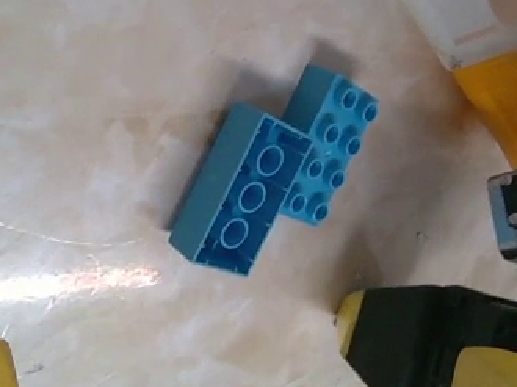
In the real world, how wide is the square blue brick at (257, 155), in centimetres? About 4 cm.
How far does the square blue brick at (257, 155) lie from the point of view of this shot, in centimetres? About 24 cm.
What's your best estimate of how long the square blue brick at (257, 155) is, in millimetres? About 63 mm.
